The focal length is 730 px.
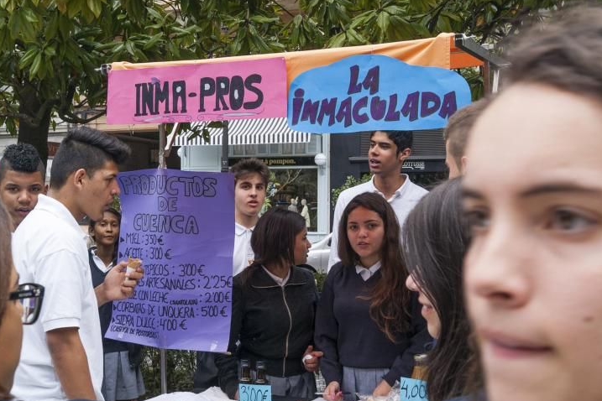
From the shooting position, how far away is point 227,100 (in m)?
4.34

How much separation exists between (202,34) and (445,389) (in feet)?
18.7

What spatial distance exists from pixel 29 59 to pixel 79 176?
2.85 m

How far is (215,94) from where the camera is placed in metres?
4.39

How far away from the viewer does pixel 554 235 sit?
729 millimetres

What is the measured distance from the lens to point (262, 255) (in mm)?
4459

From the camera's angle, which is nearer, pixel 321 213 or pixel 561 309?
pixel 561 309

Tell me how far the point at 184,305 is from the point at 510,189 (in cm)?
400

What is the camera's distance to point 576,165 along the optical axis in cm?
71

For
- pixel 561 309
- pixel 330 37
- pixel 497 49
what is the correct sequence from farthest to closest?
pixel 330 37 > pixel 497 49 > pixel 561 309

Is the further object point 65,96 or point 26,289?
point 65,96

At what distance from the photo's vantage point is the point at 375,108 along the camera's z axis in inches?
153

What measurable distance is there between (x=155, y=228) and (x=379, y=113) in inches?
67.4

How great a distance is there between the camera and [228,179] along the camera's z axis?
4662mm

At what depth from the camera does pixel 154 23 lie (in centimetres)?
678

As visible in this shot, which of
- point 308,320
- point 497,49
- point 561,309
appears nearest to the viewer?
point 561,309

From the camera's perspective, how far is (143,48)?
647 cm

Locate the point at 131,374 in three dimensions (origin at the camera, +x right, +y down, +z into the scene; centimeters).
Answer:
(-113, 116, 486)

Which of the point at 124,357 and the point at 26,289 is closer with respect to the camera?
the point at 26,289

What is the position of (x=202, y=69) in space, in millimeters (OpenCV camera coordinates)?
(-586, -786, 4422)

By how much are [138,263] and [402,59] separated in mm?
1822

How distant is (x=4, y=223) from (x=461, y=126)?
6.00 feet

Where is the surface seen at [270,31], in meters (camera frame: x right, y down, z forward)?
(-0.30, -1.70, 7.41)
